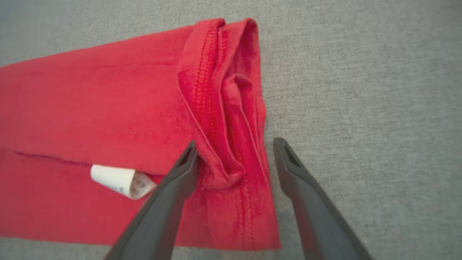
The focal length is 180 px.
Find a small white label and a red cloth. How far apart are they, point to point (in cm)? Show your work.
Small white label: pixel (127, 181), depth ≈ 9.8 cm
Red cloth: pixel (109, 104), depth ≈ 12.9 cm
Offset across the image ≈ 5.8 cm
Depth offset = 12.9 − 9.8 = 3.1 cm
Total distance = √(offset across the image² + depth offset²) = √(5.8² + 3.1²) = 6.6 cm
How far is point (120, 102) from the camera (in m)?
0.13
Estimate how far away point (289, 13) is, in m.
0.13
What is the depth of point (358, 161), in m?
0.09
